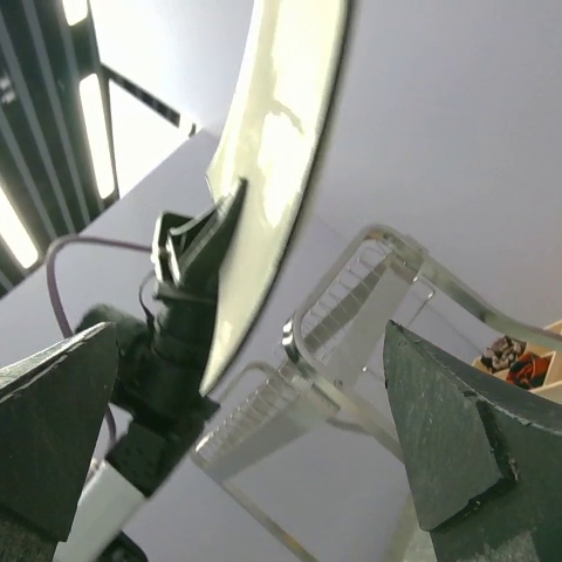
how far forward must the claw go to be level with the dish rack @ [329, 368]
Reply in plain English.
The forward offset of the dish rack @ [329, 368] from the gripper's fingertips along the approach axis is 104 mm.

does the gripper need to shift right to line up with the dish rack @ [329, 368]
yep

